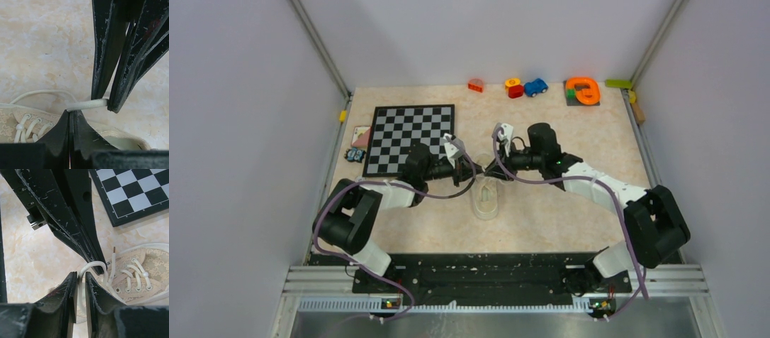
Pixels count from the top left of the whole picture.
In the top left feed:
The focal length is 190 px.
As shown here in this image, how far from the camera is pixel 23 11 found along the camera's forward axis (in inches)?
17.39

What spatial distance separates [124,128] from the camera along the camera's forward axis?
0.30 meters

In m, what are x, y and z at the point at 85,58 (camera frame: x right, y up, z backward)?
(0.001, 0.052, -0.376)

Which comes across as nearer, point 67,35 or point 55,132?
point 55,132

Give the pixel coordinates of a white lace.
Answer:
[87,104]

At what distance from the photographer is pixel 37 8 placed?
1.501ft

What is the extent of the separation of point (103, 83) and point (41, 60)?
0.803 feet

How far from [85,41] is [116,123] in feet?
0.65

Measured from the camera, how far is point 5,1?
0.46m

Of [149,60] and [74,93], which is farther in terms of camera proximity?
[74,93]

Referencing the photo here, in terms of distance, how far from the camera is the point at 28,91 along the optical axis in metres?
0.31

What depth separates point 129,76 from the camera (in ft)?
0.39

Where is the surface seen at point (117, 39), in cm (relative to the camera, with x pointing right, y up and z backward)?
(2.4, 3.3, -13.8)

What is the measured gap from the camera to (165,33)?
0.13m

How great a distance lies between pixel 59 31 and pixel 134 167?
406 mm

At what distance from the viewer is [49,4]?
0.47 meters

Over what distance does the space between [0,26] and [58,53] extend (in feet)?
0.49

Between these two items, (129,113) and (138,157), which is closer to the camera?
(138,157)
